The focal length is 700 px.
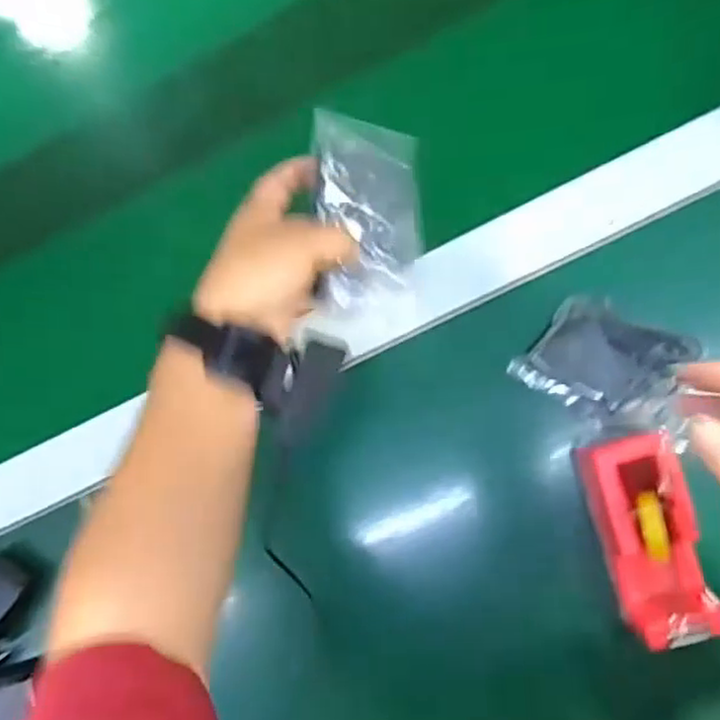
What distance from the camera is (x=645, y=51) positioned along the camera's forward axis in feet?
1.77

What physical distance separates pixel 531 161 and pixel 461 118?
0.07 metres

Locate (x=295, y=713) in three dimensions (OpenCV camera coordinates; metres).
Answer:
(-0.067, 0.372, 0.715)

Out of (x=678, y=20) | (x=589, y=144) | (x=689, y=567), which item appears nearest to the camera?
(x=689, y=567)

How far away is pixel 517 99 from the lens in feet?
1.93

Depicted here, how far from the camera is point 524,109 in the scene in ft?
1.93

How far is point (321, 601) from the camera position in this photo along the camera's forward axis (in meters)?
0.76

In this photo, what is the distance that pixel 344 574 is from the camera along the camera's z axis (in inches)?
30.58

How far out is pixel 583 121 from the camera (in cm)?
57.4

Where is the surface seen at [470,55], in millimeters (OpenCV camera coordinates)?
(91, -247, 587)

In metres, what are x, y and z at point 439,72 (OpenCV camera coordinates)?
(0.066, -0.236, 0.594)

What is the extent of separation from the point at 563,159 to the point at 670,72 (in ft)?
0.32

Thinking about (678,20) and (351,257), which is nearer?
(351,257)

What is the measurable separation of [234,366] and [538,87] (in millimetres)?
372

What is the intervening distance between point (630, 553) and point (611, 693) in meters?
0.15

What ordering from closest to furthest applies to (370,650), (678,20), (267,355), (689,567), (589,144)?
(267,355) → (689,567) → (678,20) → (589,144) → (370,650)

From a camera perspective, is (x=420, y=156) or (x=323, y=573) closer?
(x=420, y=156)

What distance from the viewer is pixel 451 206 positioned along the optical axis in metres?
0.62

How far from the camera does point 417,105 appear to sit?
0.60m

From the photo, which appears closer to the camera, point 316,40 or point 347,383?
point 316,40

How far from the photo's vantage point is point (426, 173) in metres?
0.61

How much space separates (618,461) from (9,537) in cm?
47.8

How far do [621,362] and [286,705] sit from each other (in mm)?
504
